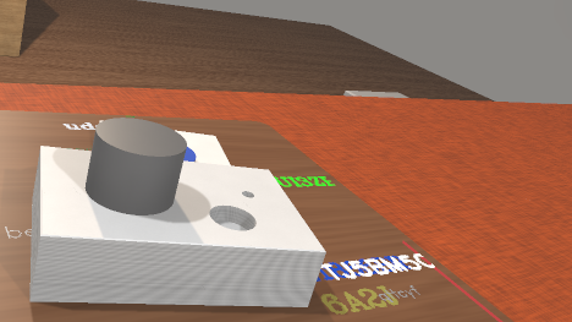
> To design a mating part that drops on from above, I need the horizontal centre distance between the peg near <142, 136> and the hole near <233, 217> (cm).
5.2
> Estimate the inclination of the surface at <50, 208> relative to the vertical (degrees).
90
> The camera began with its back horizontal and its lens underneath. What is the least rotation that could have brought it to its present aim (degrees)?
69
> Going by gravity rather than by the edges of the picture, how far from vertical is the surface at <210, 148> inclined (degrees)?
90
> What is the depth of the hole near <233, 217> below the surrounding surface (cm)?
0.9
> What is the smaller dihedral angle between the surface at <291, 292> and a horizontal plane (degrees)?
90
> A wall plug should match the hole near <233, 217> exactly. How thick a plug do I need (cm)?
2.4
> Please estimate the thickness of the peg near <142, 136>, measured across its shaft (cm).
4.3
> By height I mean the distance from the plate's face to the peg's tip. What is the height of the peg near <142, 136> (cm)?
3.0
